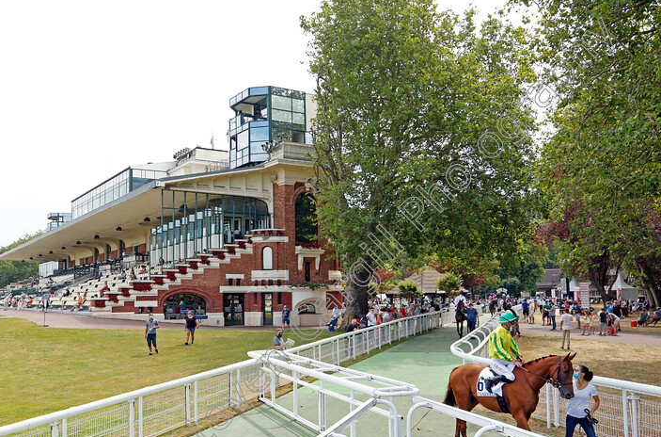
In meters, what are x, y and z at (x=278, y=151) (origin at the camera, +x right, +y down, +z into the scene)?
(-3.43, -4.43, 33.37)

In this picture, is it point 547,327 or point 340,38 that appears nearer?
point 340,38

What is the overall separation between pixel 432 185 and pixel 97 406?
56.6 feet

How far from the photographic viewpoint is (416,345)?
21.0 m

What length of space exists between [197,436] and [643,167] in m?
12.1

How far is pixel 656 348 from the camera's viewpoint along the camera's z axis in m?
20.6

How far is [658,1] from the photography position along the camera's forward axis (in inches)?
525

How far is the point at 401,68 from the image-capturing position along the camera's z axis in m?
24.1

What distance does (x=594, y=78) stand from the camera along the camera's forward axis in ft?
47.2

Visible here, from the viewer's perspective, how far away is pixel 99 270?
46.8 meters

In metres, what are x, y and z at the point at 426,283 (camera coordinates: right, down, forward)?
(8.28, 5.60, 44.45)

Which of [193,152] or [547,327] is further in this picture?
[193,152]

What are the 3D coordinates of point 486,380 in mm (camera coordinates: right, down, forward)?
(2327, 2429, 7675)

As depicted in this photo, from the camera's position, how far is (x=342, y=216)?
909 inches

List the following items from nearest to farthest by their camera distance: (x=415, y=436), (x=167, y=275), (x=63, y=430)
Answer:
1. (x=63, y=430)
2. (x=415, y=436)
3. (x=167, y=275)

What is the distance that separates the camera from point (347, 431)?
918 centimetres

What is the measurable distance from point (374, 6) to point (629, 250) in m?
15.4

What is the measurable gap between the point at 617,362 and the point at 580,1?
11.3m

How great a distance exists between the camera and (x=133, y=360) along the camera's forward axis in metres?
17.9

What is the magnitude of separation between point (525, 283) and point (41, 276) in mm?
73514

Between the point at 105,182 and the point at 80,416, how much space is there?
4206 centimetres

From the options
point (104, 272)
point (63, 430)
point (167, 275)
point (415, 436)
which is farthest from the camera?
point (104, 272)

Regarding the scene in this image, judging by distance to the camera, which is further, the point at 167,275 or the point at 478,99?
the point at 167,275
